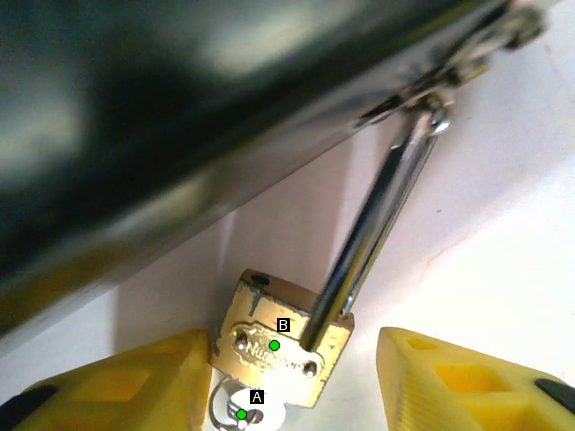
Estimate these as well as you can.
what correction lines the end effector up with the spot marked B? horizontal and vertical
Left by 0.5 centimetres, up by 0.8 centimetres.
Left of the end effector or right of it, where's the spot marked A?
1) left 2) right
1
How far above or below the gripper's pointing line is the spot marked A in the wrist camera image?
Down by 1.6 centimetres.
